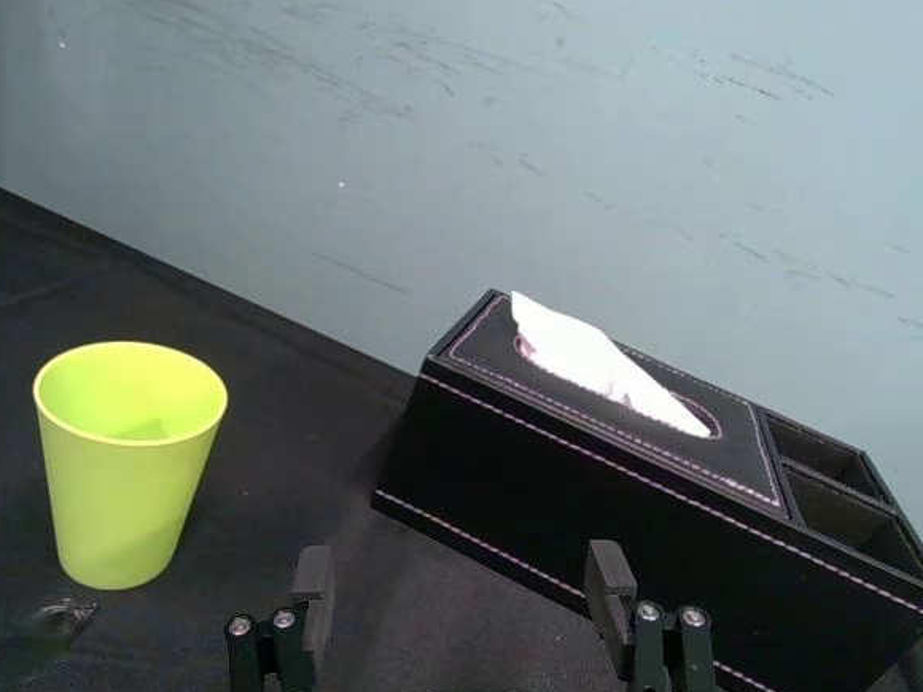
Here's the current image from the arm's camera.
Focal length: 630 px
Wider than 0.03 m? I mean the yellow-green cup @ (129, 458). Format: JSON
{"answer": true}
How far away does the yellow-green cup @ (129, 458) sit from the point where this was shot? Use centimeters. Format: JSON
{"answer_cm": 20.4}
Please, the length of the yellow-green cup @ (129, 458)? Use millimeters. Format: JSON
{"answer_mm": 96}
